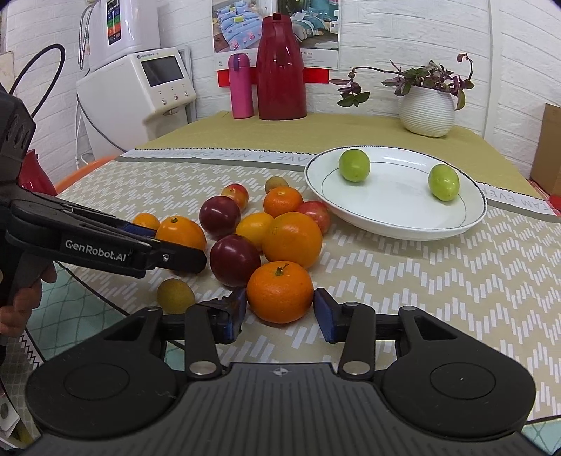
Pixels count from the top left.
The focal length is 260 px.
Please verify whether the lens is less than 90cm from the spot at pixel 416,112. Yes
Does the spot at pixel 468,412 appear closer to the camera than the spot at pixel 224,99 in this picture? Yes
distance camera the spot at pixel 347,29 About 54.7cm
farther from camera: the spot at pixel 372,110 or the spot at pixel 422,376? The spot at pixel 372,110
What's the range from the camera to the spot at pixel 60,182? About 59.9cm
